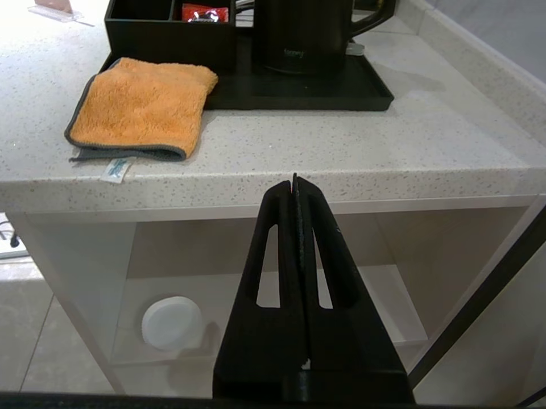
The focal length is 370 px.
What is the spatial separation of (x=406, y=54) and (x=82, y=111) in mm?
453

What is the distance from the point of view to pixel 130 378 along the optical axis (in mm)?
617

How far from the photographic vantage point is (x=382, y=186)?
0.369 m

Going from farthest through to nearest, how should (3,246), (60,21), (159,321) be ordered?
1. (3,246)
2. (159,321)
3. (60,21)

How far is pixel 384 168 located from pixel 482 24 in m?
0.328

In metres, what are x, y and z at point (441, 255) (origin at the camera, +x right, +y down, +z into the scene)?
(0.281, 0.086, 0.622)

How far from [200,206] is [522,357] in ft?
1.518

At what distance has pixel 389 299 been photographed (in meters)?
0.699

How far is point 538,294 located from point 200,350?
490 millimetres

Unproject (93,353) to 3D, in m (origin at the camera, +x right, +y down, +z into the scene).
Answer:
(-0.264, 0.218, 0.529)

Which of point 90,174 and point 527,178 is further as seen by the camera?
point 527,178

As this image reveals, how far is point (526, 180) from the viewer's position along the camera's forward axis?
0.394m

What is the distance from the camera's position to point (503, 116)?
0.451 metres

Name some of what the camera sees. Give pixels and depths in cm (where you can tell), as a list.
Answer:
- red sachet (204,13)
- tall black kettle (303,34): 46.1 cm

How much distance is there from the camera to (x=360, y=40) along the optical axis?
0.571 meters

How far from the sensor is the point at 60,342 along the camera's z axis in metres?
1.046

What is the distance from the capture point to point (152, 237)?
743 mm

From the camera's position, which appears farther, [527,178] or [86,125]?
[527,178]
